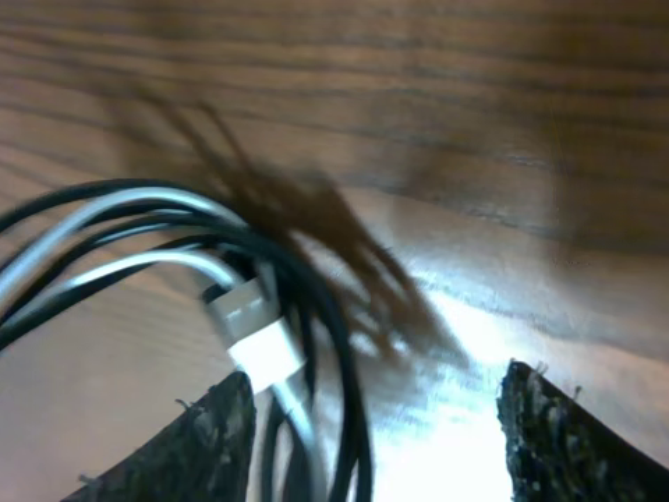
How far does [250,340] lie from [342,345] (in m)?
0.034

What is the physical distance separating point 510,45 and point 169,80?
0.341ft

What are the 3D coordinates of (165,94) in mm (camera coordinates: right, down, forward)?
(-54, -51, 150)

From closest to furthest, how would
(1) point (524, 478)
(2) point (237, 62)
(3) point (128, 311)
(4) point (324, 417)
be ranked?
(1) point (524, 478) → (2) point (237, 62) → (4) point (324, 417) → (3) point (128, 311)

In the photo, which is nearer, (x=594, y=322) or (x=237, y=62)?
(x=594, y=322)

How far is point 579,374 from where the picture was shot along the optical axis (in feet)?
0.384

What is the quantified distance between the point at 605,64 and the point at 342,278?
0.088m

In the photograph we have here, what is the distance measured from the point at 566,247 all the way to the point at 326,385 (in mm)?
88

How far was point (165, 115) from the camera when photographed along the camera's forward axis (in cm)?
15.2

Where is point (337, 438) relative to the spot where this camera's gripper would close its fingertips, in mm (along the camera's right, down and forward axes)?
(-5, 31, 63)

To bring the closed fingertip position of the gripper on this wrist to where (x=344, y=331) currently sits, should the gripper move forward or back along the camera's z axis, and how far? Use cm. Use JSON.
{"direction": "forward", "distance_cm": 4.7}

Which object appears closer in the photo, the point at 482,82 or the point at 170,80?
the point at 482,82

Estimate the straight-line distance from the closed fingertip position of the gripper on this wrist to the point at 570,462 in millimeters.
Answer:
43

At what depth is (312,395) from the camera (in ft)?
0.502

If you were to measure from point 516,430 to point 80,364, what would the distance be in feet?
0.635

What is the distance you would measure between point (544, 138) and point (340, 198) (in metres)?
0.057

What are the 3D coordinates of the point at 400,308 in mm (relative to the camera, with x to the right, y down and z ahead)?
(20, 17, 134)

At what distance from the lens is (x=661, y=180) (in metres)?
0.098

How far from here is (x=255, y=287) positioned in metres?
0.126

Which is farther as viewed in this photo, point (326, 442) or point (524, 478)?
point (326, 442)

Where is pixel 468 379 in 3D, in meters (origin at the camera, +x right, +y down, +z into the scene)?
(0.040, 0.038, 0.131)

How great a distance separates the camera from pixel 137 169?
0.163 m

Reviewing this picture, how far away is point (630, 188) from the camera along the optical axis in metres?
0.101

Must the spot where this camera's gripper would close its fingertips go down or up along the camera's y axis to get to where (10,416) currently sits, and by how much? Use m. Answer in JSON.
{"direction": "down", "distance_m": 0.052}

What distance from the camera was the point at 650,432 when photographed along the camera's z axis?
11.3cm

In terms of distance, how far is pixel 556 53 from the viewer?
0.100 m

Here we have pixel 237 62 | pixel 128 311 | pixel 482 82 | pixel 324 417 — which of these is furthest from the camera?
pixel 128 311
